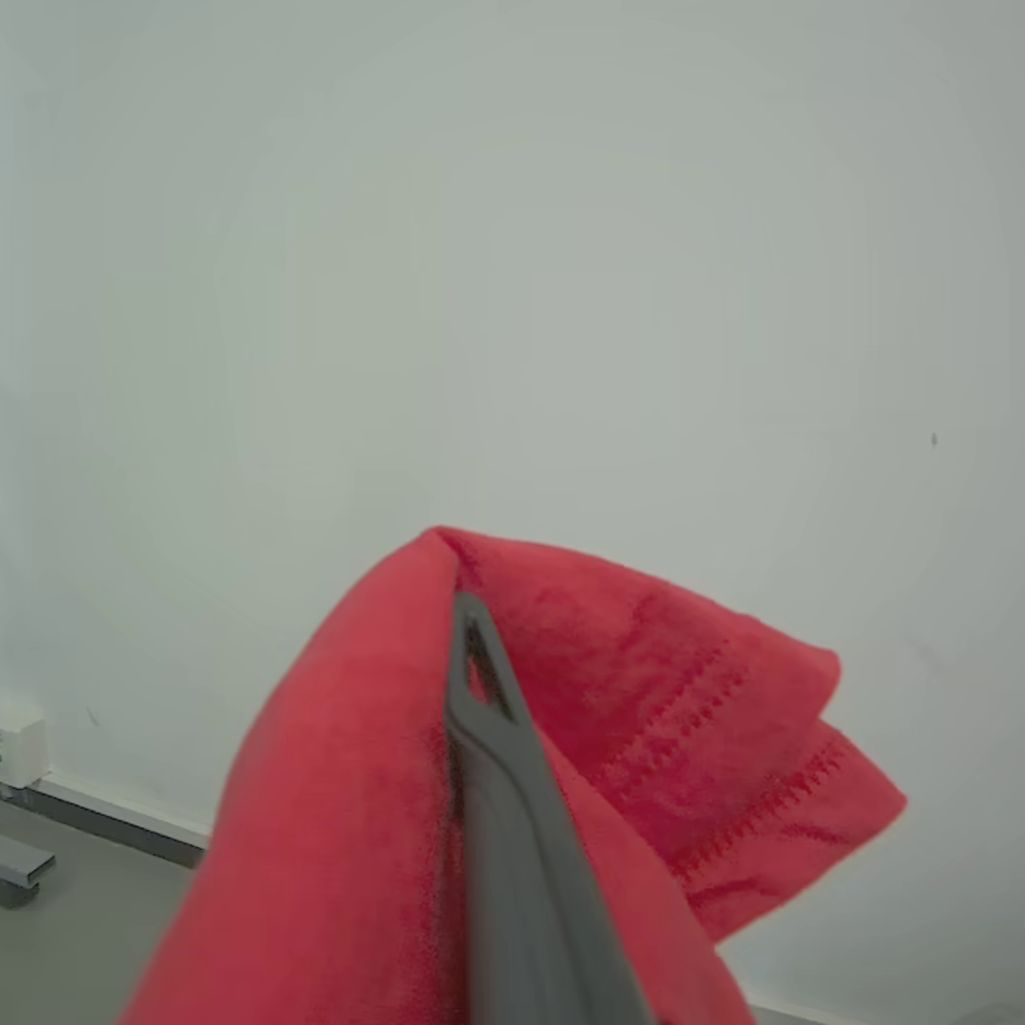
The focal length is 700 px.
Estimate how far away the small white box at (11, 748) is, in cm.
95.7
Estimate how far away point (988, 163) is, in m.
0.43
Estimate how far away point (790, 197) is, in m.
0.48
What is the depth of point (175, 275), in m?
0.70
